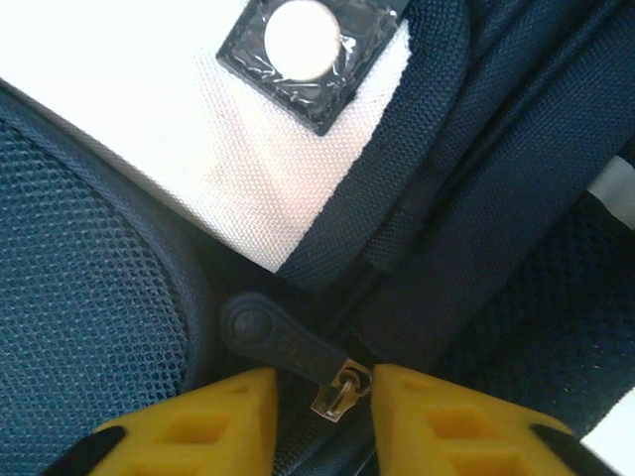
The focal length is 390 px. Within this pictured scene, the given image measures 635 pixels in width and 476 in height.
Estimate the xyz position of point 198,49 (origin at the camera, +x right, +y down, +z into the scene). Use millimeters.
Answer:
(-25, -41, 82)

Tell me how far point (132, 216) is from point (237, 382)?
0.136 ft

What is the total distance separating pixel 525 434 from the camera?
6.0cm

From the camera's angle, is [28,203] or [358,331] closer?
[28,203]

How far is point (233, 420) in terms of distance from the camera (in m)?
0.07

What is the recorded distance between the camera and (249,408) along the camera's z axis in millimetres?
70

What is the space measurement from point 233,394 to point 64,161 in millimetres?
61

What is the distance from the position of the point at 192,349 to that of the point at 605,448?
0.14m

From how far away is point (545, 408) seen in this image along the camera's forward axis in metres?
0.10

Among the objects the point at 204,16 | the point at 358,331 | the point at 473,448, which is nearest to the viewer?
the point at 473,448

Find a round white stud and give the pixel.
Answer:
(308, 40)

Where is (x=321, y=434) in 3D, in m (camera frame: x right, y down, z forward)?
(0.001, 0.053, 0.108)

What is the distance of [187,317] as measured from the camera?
0.09m

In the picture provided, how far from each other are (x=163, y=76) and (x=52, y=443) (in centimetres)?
8.7

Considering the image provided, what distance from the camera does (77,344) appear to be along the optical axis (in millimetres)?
88

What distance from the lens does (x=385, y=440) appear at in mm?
78

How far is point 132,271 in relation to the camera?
8.5 centimetres
